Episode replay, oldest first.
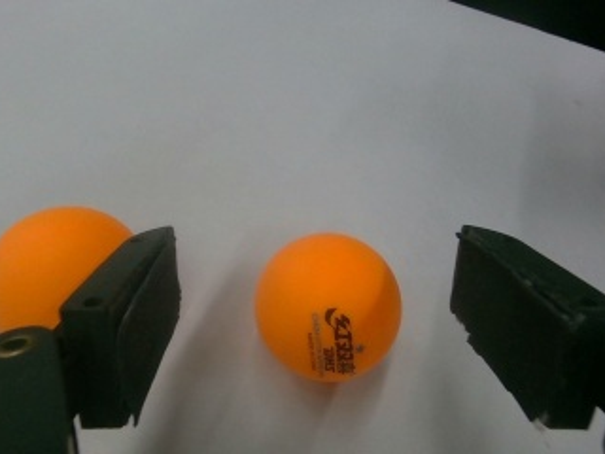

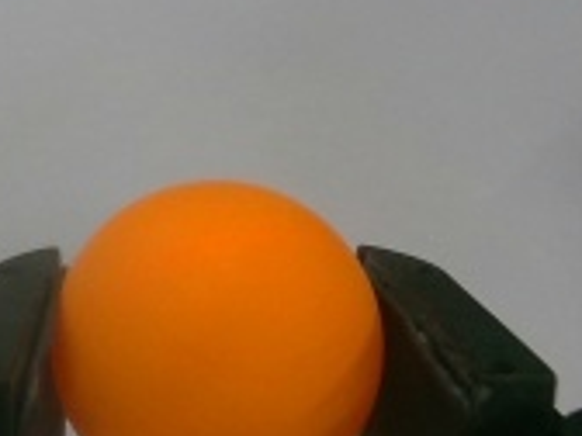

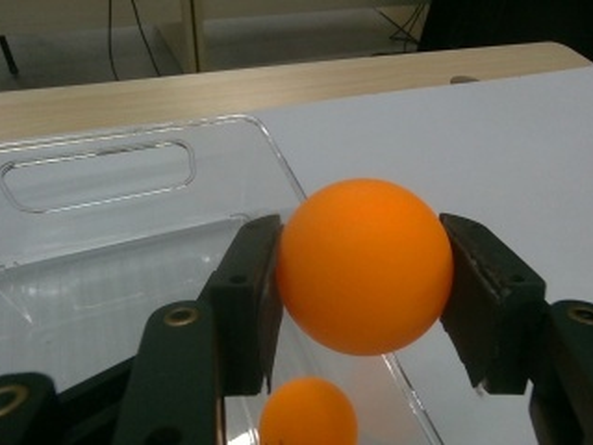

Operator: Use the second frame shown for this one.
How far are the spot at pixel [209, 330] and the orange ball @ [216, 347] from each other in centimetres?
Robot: The distance is about 0.2 cm.
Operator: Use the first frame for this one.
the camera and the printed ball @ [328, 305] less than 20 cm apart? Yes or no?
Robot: yes
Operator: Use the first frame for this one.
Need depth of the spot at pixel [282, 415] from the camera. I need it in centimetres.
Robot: The depth is 11.6 cm.
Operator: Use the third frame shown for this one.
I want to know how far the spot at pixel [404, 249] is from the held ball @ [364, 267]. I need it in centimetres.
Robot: 0.8 cm or so.
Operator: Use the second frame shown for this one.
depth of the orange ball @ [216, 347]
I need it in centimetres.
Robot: Approximately 6.7 cm.
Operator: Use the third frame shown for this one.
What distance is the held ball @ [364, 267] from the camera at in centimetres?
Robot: Somewhere near 7.0 cm.
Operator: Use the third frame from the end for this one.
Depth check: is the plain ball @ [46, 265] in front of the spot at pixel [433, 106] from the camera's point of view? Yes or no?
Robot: yes
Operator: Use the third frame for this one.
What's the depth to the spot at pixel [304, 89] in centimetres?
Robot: The camera is 41.8 cm from the spot at pixel [304, 89].
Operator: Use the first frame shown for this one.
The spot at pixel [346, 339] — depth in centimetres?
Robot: Close to 9.8 cm.
